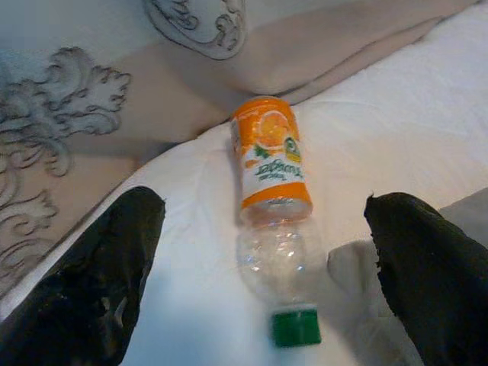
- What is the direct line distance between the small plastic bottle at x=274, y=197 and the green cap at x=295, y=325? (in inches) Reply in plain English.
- The direct distance between the small plastic bottle at x=274, y=197 and the green cap at x=295, y=325 works out to 3.4 inches.
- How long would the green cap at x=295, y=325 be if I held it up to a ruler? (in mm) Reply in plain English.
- The maximum extent of the green cap at x=295, y=325 is roughly 32 millimetres.
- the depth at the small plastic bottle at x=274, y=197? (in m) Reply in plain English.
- The small plastic bottle at x=274, y=197 lies at roughly 0.225 metres from the camera.
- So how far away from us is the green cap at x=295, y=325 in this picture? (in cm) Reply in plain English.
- The estimated depth of the green cap at x=295, y=325 from the camera is 20.6 centimetres.
